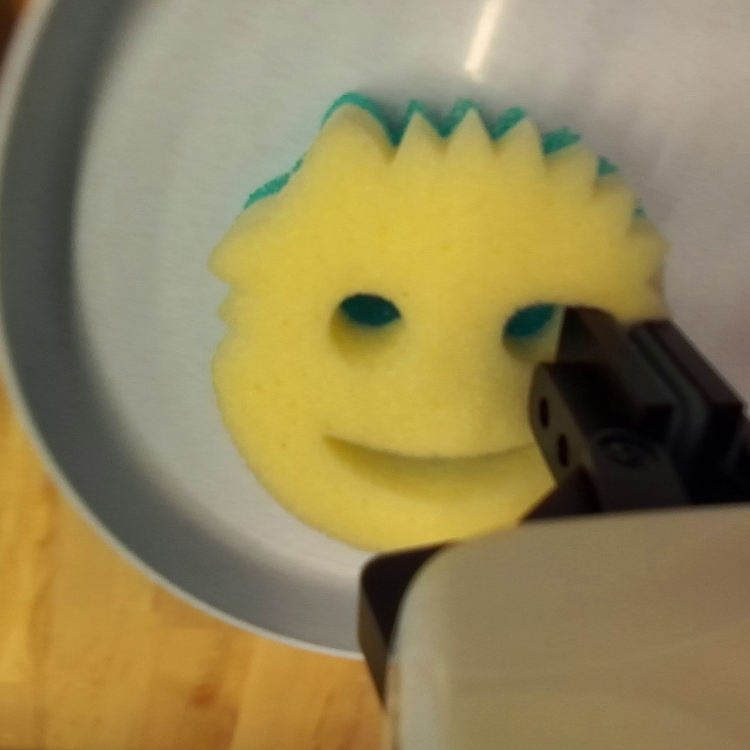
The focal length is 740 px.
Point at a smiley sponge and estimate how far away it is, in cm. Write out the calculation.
Location: (408, 256)
Edge pixels: (290, 510), (537, 130)
Span in the image = sqrt((537 - 290)^2 + (510 - 130)^2) = 453 px
Physical span ≈ 9.3 cm
Distance = focal length * physical span / span in the image = 740 * 9.3 / 453 = 15.2 cm
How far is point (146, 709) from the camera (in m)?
0.28
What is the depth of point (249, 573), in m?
0.23
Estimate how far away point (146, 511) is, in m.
0.21
